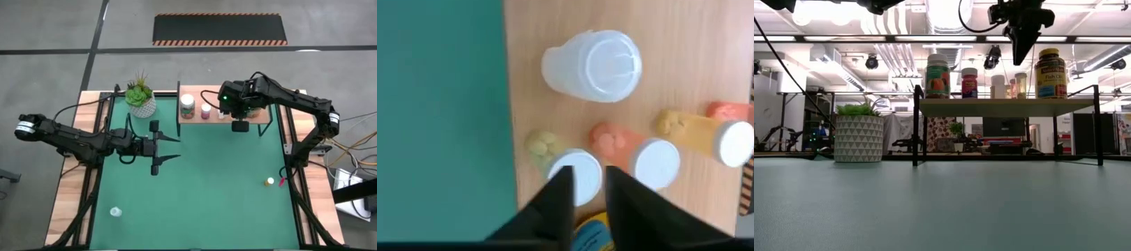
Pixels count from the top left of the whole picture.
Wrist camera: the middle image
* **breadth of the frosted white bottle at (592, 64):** 1.2 inches
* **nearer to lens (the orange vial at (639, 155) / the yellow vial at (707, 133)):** The orange vial
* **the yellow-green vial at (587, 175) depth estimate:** 5.1 inches
